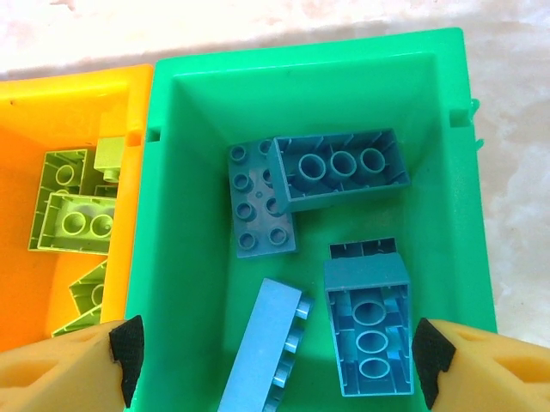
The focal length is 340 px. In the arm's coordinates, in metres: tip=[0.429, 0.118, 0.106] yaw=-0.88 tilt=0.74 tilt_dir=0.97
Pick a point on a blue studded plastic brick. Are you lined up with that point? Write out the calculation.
Blue studded plastic brick: pixel (264, 360)
Where the gripper would land, going straight down: (317, 317)
Offset right in the image ≈ -0.020 m
Offset up in the image ≈ -0.016 m
Image right, in the arm's axes = (cos(yaw), sin(yaw)) = (cos(-0.88), sin(-0.88)) = (0.637, -0.771)
Image up, in the arm's axes = (-sin(yaw), cos(yaw)) = (0.771, 0.637)
Move = offset right × image right + offset up × image up = -0.020 × (0.637, -0.771) + (-0.016) × (0.771, 0.637) = (-0.025, 0.005) m
New position = tip + move = (0.429, 0.118) + (-0.025, 0.005) = (0.404, 0.123) m
Length of the move = √((-0.025)² + 0.005²) = 0.025 m
Lined up (within 0.02 m)? 0.025 ≥ 0.02, so no
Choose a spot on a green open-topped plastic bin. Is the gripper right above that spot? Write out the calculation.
Green open-topped plastic bin: pixel (215, 102)
Where the gripper would land, going straight down: (317, 317)
Offset right in the image ≈ -0.035 m
Offset up in the image ≈ 0.097 m
Image right, in the arm's axes = (cos(yaw), sin(yaw)) = (cos(-0.88), sin(-0.88)) = (0.637, -0.771)
Image up, in the arm's axes = (-sin(yaw), cos(yaw)) = (0.771, 0.637)
Move = offset right × image right + offset up × image up = -0.035 × (0.637, -0.771) + 0.097 × (0.771, 0.637) = (0.052, 0.089) m
New position = tip + move = (0.429, 0.118) + (0.052, 0.089) = (0.481, 0.207) m
Length of the move = √(0.052² + 0.089²) = 0.103 m
Lined up (within 0.02 m)? 0.103 ≥ 0.02, so no
